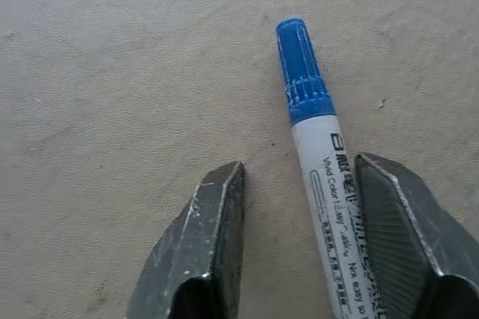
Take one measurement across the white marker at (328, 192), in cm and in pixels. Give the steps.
True span ~ 1.2 cm
Opposite edges: (308, 197), (354, 186)
Span in the image = sqrt((354 - 308)**2 + (197 - 186)**2) = 47 px
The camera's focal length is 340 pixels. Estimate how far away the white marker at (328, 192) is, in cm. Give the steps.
Distance = focal length * true span / span in the image = 340 * 1.2 / 47 = 8.7 cm
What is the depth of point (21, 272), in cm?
9.8
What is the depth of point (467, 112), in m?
0.110
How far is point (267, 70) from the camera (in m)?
0.119
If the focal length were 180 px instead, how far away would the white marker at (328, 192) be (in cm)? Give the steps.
Distance = focal length * true span / span in the image = 180 * 1.2 / 47 = 4.6 cm
